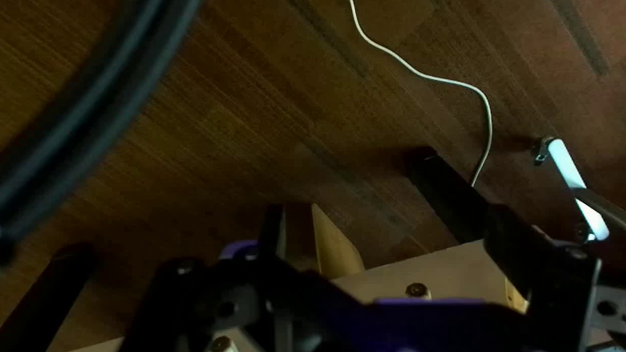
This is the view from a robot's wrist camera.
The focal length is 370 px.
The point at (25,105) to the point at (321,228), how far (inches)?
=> 39.6 in or so.
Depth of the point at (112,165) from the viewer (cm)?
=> Approximately 126.2 cm.
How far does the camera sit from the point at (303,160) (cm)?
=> Close to 133.6 cm.
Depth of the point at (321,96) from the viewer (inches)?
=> 49.1 in, roughly.
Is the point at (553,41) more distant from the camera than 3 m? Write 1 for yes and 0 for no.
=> 0
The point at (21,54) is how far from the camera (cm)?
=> About 108.4 cm.
